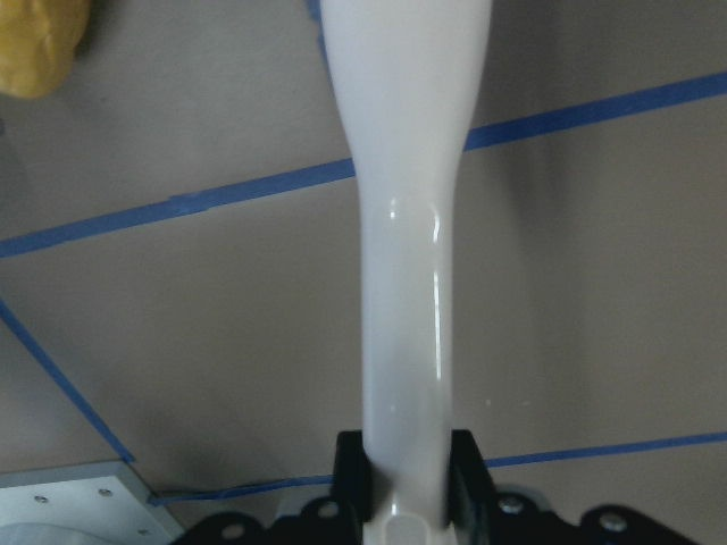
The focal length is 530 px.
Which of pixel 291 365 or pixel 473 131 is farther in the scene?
pixel 291 365

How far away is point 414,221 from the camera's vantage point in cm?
12.2

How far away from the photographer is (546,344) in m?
0.312

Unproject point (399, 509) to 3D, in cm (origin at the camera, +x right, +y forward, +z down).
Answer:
(0.7, 13.3, 6.1)

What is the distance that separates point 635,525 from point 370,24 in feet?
0.381

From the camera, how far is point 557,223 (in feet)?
0.870

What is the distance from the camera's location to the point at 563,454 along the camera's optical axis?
0.372 m

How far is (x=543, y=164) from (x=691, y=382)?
0.612ft

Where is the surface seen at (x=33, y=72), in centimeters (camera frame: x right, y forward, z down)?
(-12.8, 19.8, -7.5)

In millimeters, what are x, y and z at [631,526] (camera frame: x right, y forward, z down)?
(51, 103, 51)

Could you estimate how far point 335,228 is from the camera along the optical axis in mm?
272

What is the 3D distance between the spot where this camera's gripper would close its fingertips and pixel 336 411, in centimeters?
20.1

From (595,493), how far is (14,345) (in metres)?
0.420

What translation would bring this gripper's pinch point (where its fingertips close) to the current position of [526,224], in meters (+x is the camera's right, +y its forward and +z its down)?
(0.068, 0.107, -0.083)

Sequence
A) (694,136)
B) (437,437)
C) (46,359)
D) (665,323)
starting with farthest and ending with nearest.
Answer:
(46,359), (665,323), (694,136), (437,437)

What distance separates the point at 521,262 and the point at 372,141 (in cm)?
18.0

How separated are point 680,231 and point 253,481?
0.338 m

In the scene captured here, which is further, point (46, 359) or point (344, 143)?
point (46, 359)

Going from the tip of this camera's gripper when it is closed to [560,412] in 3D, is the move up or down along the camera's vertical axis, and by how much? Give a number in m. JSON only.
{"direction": "down", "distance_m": 0.035}

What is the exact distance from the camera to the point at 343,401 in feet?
1.142

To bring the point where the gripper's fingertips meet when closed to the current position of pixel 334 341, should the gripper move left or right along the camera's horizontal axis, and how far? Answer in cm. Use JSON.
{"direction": "left", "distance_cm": 3.2}

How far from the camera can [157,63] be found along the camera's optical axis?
226 millimetres

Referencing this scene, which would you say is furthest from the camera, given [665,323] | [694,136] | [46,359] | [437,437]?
[46,359]

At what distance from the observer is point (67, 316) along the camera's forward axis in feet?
1.027

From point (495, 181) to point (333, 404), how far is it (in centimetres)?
18.6

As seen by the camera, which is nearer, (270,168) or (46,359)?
(270,168)

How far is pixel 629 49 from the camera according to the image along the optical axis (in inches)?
8.53
